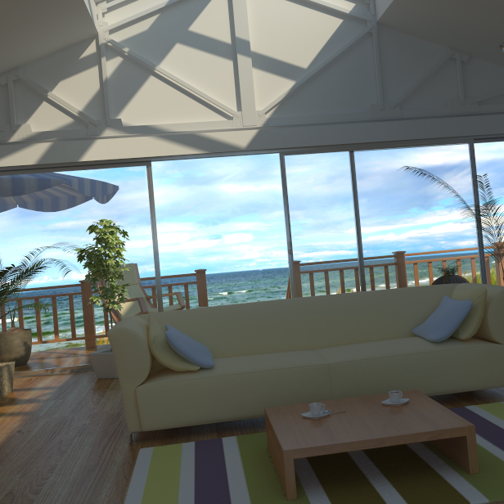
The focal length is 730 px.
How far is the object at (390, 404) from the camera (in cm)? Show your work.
Endpoints: (381, 403), (409, 400)
Physical size ~ 13.6 cm
Apparent size = sqrt((409 - 381)**2 + (403 - 400)**2) = 28 px
Depth = focal length * physical size / apparent size = 730 * 13.6 / 28 = 354.6 cm
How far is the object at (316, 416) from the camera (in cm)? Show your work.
Endpoints: (302, 416), (331, 412)
Physical size ~ 13.7 cm
Apparent size = sqrt((331 - 302)**2 + (416 - 412)**2) = 29 px
Depth = focal length * physical size / apparent size = 730 * 13.7 / 29 = 344.9 cm
